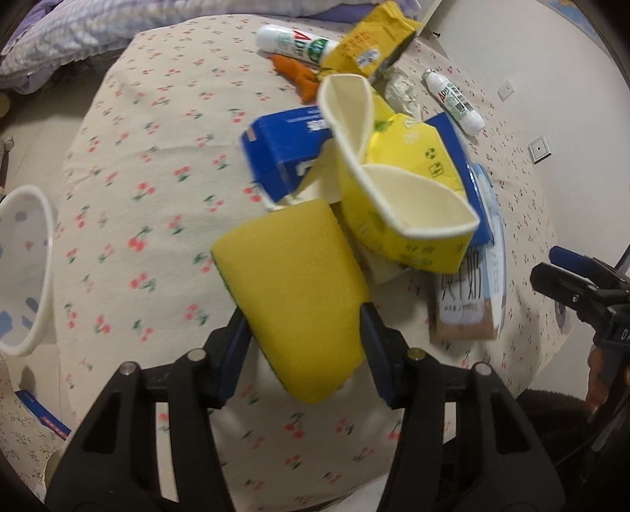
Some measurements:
the blue carton seen at 284,154 distance from viewpoint: 5.9 inches
front-most of the yellow paper box seen at 405,189, the cherry-print cloth-covered table seen at 149,166: The yellow paper box
shallower of the yellow sponge seen at 291,291 and pixel 471,216: Pixel 471,216
pixel 254,56 vs pixel 253,245 closest: Pixel 253,245
